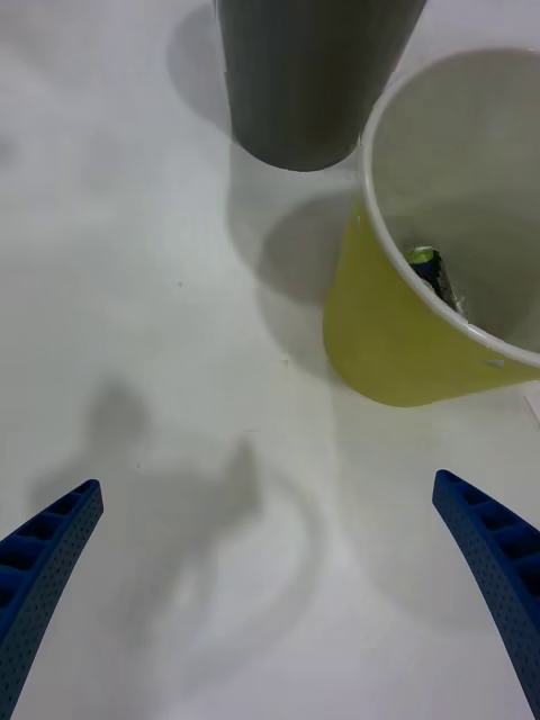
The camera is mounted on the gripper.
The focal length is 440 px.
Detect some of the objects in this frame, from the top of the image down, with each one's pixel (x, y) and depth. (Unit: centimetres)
- dark gray cup: [305, 78], 37.5 cm
- yellow cup: [450, 161], 34.3 cm
- small battery: [426, 262], 42.8 cm

